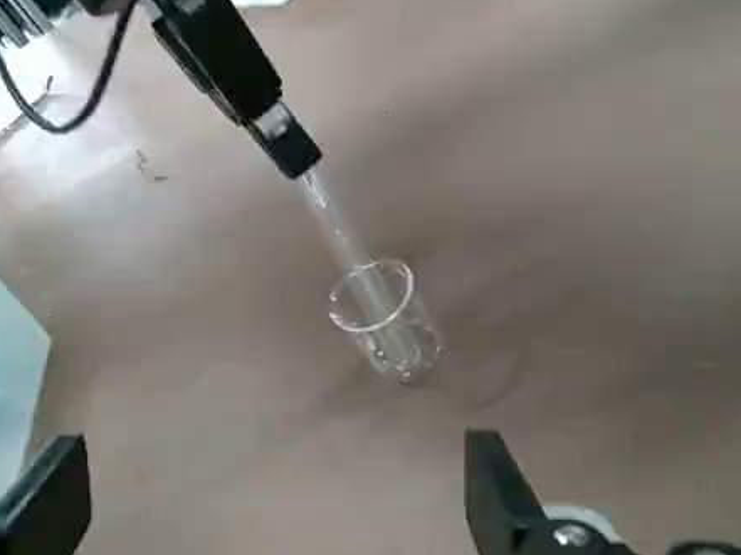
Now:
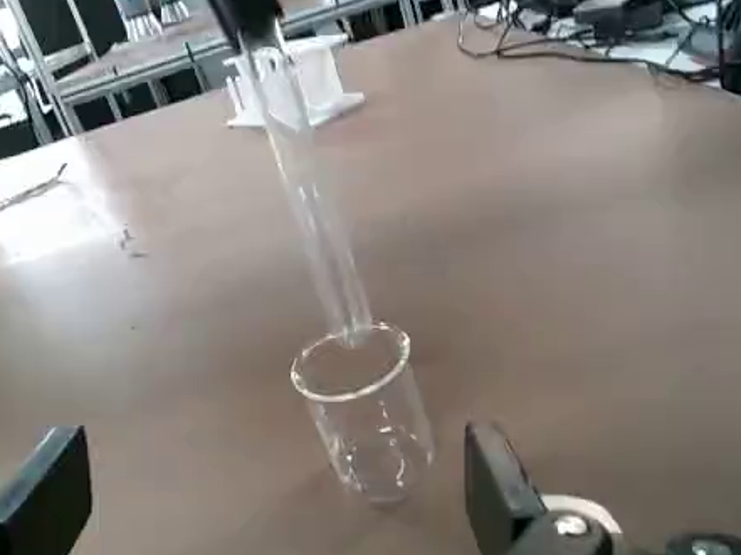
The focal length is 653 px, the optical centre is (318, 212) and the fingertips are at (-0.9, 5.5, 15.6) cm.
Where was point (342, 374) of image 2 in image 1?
[364, 307]
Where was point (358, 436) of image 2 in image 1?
[384, 334]
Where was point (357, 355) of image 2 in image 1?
[373, 284]
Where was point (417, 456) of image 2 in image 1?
[431, 345]
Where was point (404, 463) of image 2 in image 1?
[420, 351]
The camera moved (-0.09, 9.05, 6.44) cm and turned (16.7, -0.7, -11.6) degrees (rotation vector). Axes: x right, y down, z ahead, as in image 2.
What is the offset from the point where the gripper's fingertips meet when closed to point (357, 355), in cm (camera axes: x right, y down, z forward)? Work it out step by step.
Match in image 1: (373, 284)
Lens distortion: small
With the camera's turn undone = (373, 284) rotated by (-16.7, 0.7, 11.6) degrees = (349, 500)
Parallax in y = 500 − 355 = 145 px
Pixels from centre = 500 − 212 = 288 px
Depth = (focal length × move down − pixels from centre × move ahead) / parallax = (653 × 9.05 − 288 × 6.44) / 145 = (5909.65 − 1854.72) / 145 = 4054.93 / 145 = 28.0 cm
Right of the camera = (x − centre x) × depth / focal length = (357 − 318) × 28.0 / 653 = 1.7 cm
Down from the camera = (y − centre y) × depth / focal length = (355 − 212) × 28.0 / 653 = 6.1 cm
Offset = (right, down, depth) − fingertips = (1.7, 6.1, 28.0) − (-0.9, 5.5, 15.6) = (2.6, 0.6, 12.4) cm
Is that point where the fingertips would close? no
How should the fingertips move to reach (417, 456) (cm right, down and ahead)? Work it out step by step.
Match in image 1: (431, 345)
Lens distortion: small
With the camera's turn undone = (431, 345) rotated by (-16.7, 0.7, 11.6) degrees = (400, 586)
Parallax in y = 586 − 456 = 130 px
Pixels from centre = 586 − 212 = 374 px
Depth = (focal length × move down − pixels from centre × move ahead) / parallax = (653 × 9.05 − 374 × 6.44) / 130 = (5909.65 − 2408.56) / 130 = 3501.09 / 130 = 26.9 cm
Right of the camera = (x − centre x) × depth / focal length = (417 − 318) × 26.9 / 653 = 4.1 cm
Down from the camera = (y − centre y) × depth / focal length = (456 − 212) × 26.9 / 653 = 10.1 cm
Offset = (right, down, depth) − fingertips = (4.1, 10.1, 26.9) − (-0.9, 5.5, 15.6) = (5.0, 4.6, 11.3) cm
Is that point where the fingertips would close? no
